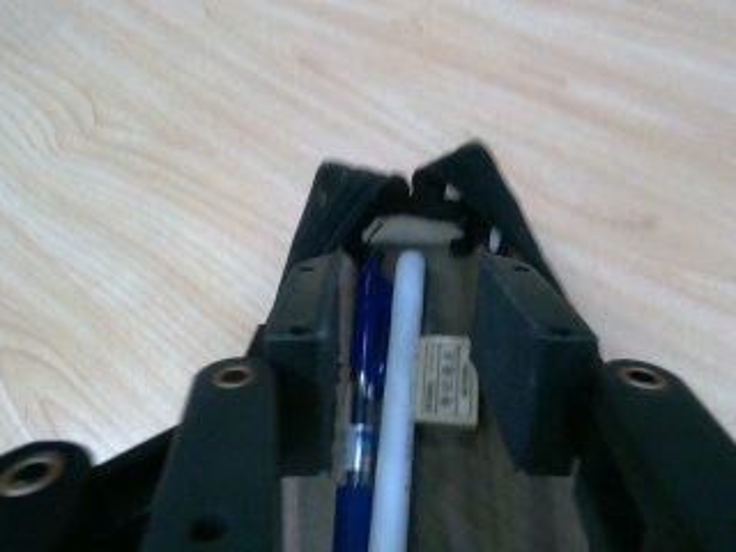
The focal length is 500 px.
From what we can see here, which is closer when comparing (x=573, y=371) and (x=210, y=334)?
(x=573, y=371)

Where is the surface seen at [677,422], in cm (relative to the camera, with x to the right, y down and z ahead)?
(3.9, 1.8, 6.3)

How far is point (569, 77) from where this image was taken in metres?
0.27

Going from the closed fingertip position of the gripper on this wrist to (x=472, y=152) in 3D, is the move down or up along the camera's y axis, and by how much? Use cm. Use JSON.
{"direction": "up", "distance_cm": 5.0}

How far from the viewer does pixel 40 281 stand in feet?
0.80

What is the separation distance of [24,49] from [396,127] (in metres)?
0.28

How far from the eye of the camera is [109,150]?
0.28 m

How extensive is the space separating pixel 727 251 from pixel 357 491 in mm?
180

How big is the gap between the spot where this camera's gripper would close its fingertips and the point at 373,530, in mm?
96

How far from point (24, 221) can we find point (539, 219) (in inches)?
10.44

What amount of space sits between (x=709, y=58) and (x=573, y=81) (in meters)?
0.07

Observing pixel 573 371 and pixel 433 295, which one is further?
pixel 433 295

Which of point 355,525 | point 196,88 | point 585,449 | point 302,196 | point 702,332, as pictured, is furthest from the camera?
point 196,88

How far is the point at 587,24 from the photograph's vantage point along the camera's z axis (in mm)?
287

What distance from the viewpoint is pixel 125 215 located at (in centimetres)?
25.8

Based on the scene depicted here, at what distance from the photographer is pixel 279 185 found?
255 mm

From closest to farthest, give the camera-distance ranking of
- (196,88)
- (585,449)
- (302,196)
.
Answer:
(585,449) → (302,196) → (196,88)

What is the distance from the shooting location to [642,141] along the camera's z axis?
24.3 cm

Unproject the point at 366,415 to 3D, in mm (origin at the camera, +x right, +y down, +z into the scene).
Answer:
(-1, 52, 187)

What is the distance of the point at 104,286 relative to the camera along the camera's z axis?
23.8cm

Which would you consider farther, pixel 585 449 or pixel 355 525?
pixel 355 525

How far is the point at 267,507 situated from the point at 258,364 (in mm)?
28

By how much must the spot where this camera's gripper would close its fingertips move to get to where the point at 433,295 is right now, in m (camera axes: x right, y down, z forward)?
(0.022, 0.002, 0.104)

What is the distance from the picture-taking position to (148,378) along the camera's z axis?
8.37 inches

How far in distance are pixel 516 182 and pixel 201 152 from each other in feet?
0.55

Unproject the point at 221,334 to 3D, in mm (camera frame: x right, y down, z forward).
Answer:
(-64, 26, 219)

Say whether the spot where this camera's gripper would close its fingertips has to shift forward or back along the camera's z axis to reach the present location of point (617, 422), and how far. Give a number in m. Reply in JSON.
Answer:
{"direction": "back", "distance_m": 0.048}
